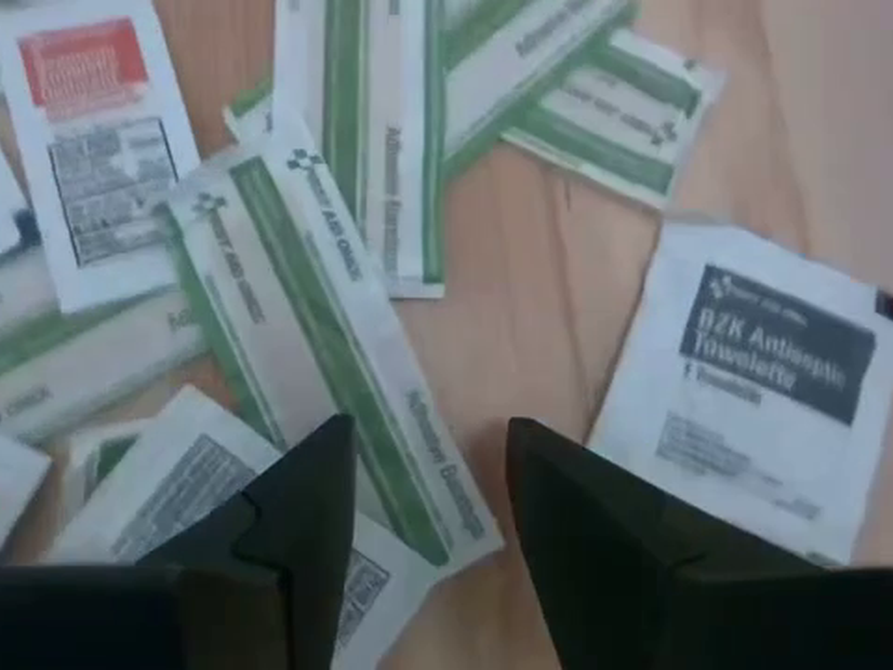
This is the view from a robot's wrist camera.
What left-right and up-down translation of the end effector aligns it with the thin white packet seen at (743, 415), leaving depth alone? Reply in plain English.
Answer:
To point right at the thin white packet seen at (743, 415), I need to shift 0.061 metres to the right and 0.000 metres up.
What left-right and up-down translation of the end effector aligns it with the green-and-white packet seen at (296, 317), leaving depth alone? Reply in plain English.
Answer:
To point right at the green-and-white packet seen at (296, 317), I need to shift 0.025 metres to the left and 0.019 metres up.
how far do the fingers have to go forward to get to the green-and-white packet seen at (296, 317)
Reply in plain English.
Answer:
Moving straight along its axis, the tool tip reaches the level of the green-and-white packet seen at (296, 317) after 0.011 metres.
